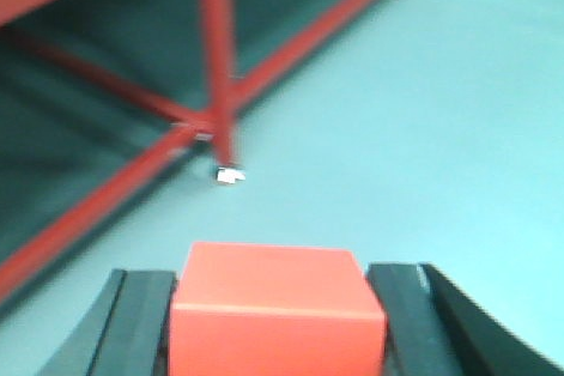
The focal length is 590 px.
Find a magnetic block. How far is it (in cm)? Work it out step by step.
Position in the image: (277, 327)
Edge pixels: (169, 347), (382, 347)
Span in the image = 382 - 169 = 213 px
Real span ≈ 3.6 cm
Distance = focal length · real span / span in the image = 590 · 3.6 / 213 = 10.0 cm
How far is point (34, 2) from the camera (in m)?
0.831
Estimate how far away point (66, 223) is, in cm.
126.4
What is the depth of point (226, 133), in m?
1.444
